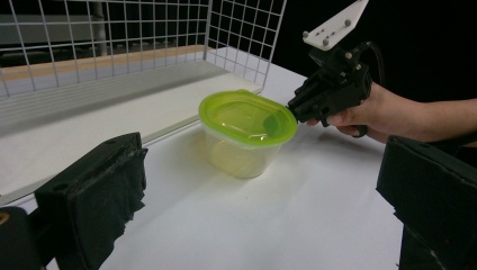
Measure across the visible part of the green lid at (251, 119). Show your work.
Real size: about 10.5 cm
Edges: (203, 99), (291, 136)
Size in pixels = sqrt((291 - 203)^2 + (136 - 99)^2) = 95 px
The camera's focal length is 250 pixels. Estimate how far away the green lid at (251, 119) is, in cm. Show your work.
Depth = focal length * real size / size in pixels = 250 * 10.5 / 95 = 27.6 cm
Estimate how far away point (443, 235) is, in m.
0.07
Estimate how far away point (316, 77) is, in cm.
32.7
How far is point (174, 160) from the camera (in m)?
0.27
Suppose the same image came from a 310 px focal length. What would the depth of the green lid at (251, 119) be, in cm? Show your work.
Depth = focal length * real size / size in pixels = 310 * 10.5 / 95 = 34.3 cm
